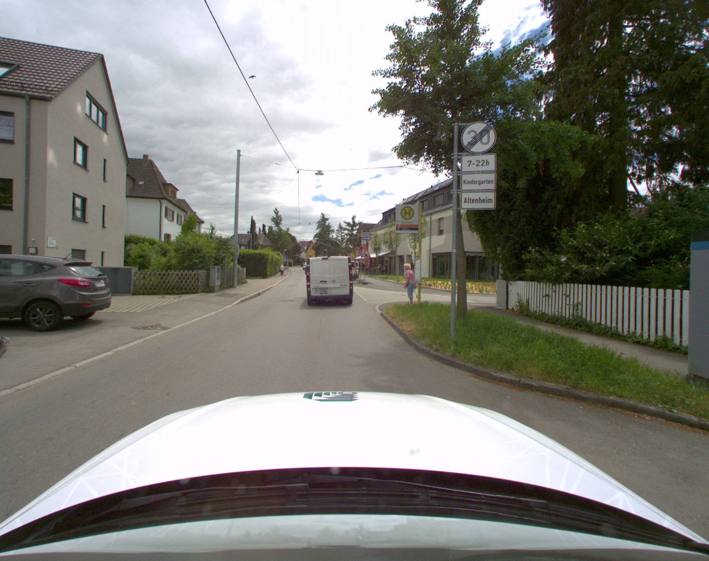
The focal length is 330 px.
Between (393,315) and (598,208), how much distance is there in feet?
23.7

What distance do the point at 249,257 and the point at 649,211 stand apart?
2885cm

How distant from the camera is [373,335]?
7.56m

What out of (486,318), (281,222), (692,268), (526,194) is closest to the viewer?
(692,268)

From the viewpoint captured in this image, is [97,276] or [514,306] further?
[514,306]

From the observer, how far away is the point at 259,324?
880 cm

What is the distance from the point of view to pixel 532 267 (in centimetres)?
1023

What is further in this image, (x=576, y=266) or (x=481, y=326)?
(x=576, y=266)

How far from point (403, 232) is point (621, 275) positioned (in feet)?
17.6

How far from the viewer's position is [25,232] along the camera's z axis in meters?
12.6

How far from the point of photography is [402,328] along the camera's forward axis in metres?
7.61

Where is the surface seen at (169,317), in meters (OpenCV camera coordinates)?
(-5.69, 1.13, 9.70)

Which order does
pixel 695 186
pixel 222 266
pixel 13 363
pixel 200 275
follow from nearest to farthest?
pixel 13 363 < pixel 695 186 < pixel 200 275 < pixel 222 266

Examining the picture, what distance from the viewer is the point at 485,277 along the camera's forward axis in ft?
112

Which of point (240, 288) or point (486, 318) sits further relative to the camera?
point (240, 288)

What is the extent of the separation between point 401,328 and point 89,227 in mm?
18597

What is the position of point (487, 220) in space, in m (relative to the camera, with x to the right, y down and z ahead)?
(5.20, -2.36, 13.63)

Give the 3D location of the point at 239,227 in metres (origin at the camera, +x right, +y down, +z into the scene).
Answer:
(-7.27, -3.23, 19.92)

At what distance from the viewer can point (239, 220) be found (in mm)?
20105

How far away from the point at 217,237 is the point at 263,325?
39.0 ft

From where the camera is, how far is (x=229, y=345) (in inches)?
254

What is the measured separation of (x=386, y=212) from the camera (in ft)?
170

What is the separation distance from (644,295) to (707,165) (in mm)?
4280
